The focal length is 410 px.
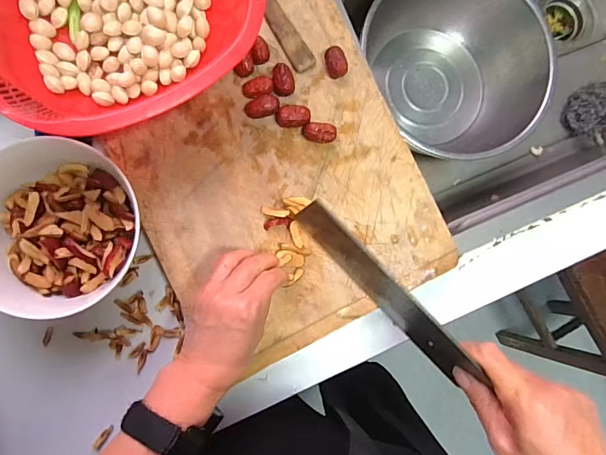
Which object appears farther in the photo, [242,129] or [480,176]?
[480,176]

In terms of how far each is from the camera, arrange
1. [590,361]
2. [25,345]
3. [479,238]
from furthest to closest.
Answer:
[590,361], [479,238], [25,345]

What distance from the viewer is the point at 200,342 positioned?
1.090 ft

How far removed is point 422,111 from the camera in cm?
69.7

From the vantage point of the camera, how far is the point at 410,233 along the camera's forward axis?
437mm

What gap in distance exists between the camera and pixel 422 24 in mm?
674

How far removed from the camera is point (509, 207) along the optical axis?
19.67 inches

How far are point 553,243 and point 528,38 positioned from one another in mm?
341

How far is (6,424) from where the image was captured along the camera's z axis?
382mm

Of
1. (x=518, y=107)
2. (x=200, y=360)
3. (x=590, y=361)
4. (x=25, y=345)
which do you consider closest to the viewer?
(x=200, y=360)

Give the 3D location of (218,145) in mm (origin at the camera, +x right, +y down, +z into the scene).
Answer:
(-87, -84, 411)

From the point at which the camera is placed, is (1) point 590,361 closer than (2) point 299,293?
No

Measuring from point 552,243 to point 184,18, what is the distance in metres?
0.47

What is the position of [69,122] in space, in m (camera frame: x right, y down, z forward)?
(-0.182, -0.082, 0.306)

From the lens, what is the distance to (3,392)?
0.38 m

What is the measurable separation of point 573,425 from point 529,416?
0.03 meters

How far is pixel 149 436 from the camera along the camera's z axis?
0.30 metres

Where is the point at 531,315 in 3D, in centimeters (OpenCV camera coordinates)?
(60.9, 23.6, 112.8)

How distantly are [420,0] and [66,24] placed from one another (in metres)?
0.51

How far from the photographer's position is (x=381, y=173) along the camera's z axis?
0.43 m

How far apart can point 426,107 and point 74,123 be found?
56.1cm

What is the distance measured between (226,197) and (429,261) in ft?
0.73

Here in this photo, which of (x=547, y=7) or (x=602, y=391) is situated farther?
(x=602, y=391)
